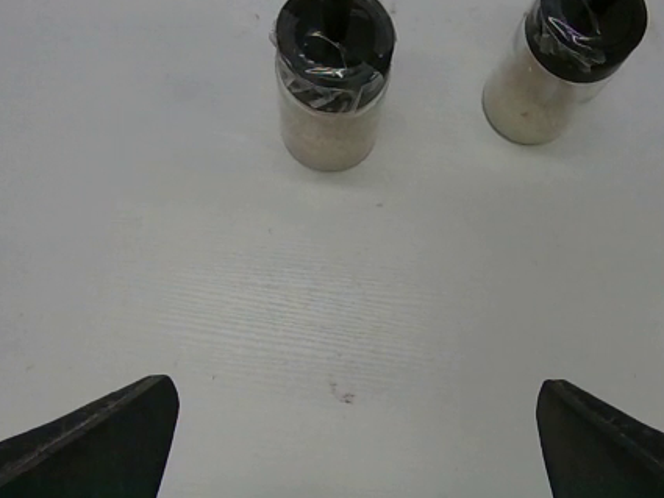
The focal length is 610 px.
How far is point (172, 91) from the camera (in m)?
0.403
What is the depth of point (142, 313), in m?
0.381
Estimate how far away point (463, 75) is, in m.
0.427
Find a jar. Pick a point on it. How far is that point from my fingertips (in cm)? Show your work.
Where the fingertips would meet: pixel (356, 390), depth ~ 14.9 cm
Jar: pixel (581, 28), depth ~ 31.8 cm
Forward = object depth - fingertip depth = 31.8 - 14.9 = 16.9 cm
Right of the fingertips ~ 11.2 cm
Down from the fingertips ~ -17.0 cm
Total distance = sqrt(forward**2 + right**2 + down**2) = sqrt(16.9**2 + 11.2**2 + (-17.0)**2) = 26.5 cm
